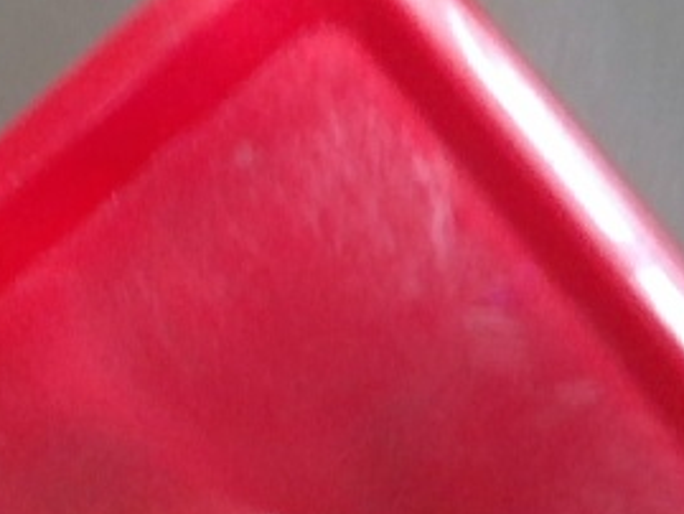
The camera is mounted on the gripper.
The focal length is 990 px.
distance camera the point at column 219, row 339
26.5 cm

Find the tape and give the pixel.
not in the image

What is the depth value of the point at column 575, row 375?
25.0 cm

